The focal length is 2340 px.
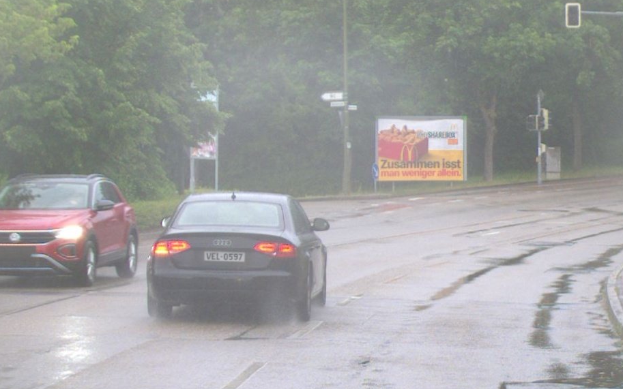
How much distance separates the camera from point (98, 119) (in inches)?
1954

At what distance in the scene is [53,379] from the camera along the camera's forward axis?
682 inches

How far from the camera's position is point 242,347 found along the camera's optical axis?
20.8 m

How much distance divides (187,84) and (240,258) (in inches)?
1093

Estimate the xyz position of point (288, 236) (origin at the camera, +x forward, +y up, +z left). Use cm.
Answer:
(2428, -43, 24)

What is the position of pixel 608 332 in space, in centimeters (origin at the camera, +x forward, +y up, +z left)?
(2399, -142, -306)

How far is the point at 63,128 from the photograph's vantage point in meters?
48.6

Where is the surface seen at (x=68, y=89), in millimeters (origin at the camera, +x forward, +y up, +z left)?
(48829, 2163, 5043)

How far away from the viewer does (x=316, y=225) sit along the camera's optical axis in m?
24.6

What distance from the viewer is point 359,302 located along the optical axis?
2841cm

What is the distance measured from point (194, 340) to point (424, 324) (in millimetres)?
3820

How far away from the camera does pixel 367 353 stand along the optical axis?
20502 millimetres

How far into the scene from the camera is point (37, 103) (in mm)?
48354

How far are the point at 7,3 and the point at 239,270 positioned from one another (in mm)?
14630

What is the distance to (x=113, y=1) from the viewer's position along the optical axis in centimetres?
4987
